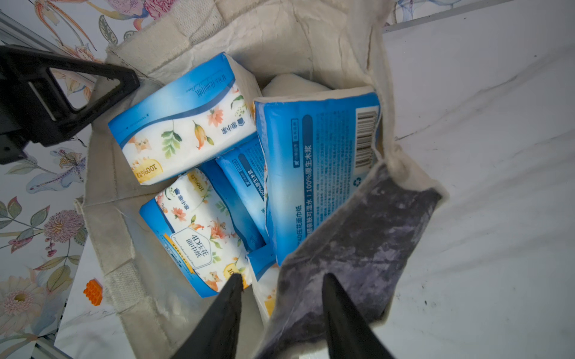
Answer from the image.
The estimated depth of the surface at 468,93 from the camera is 0.318 m.
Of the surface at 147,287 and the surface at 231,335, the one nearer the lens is the surface at 231,335.
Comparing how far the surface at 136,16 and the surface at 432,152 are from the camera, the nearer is the surface at 432,152.
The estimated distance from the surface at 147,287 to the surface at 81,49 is 0.732 m.
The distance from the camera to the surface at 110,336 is 0.457 m.
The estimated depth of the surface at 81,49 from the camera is 0.581 m.
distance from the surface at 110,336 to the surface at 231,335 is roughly 0.599 m
